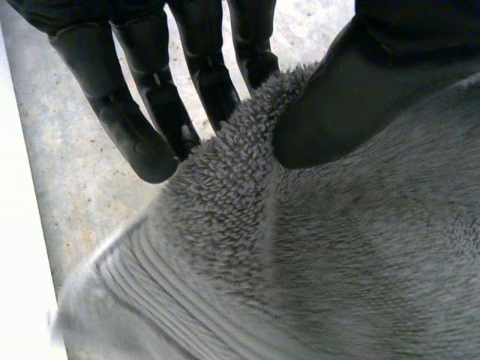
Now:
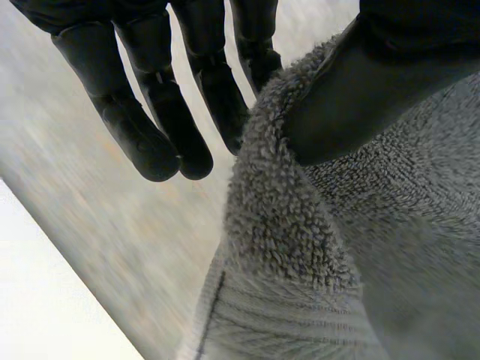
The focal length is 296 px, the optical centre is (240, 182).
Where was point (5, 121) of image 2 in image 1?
[66, 165]
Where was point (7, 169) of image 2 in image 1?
[47, 212]
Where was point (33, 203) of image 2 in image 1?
[57, 254]
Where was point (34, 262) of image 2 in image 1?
[27, 326]
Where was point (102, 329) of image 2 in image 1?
out of view
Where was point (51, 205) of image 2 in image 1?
[73, 262]
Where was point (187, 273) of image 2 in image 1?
out of view
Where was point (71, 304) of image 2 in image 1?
out of view
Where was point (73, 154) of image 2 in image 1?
[116, 210]
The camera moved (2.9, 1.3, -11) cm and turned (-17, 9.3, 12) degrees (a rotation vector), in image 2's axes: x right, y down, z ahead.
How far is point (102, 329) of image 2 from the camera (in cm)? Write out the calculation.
Same point in image 1: out of view, so can't triangulate
Estimated depth: about 61.5 cm
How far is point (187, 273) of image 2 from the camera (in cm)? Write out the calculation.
Same point in image 1: out of view, so can't triangulate
Estimated depth: about 65.4 cm
